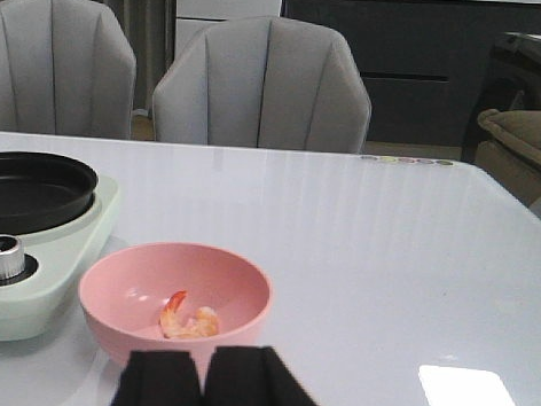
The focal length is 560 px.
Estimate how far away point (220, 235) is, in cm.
59.8
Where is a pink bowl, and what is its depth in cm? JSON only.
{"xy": [125, 290], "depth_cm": 42.3}
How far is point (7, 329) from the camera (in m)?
0.375
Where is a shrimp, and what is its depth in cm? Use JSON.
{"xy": [204, 325], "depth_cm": 41.5}
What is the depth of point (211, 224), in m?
0.625
